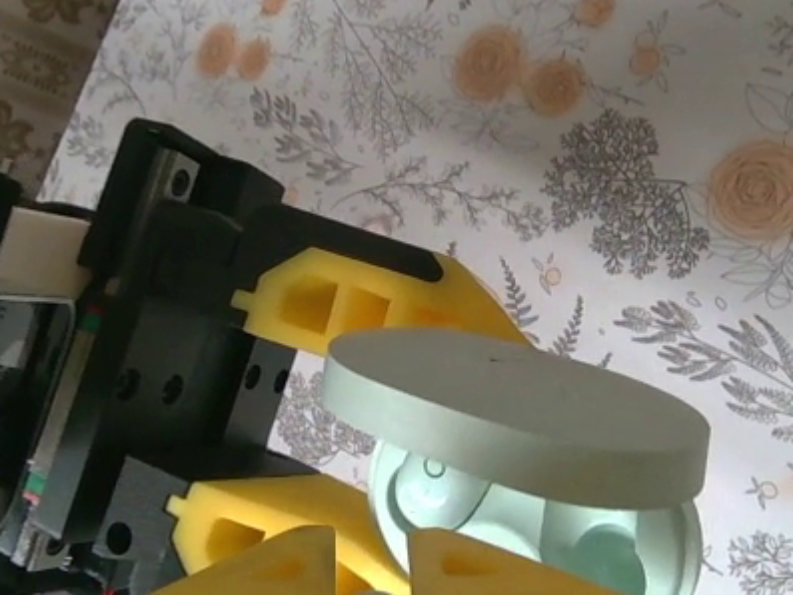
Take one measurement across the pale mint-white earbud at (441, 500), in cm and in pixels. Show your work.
Real size ~ 1.5 cm
Opposite edges: (393, 479), (470, 513)
Size in pixels = sqrt((470 - 393)**2 + (513 - 479)**2) = 84 px
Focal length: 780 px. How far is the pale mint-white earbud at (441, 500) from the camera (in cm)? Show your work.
Distance from the camera = focal length * real size / size in pixels = 780 * 1.5 / 84 = 13.9 cm
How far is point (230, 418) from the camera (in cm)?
19.1
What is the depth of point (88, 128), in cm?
61.2
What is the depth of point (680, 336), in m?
0.31
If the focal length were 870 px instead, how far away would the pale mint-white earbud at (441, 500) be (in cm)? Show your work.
Distance from the camera = focal length * real size / size in pixels = 870 * 1.5 / 84 = 15.5 cm
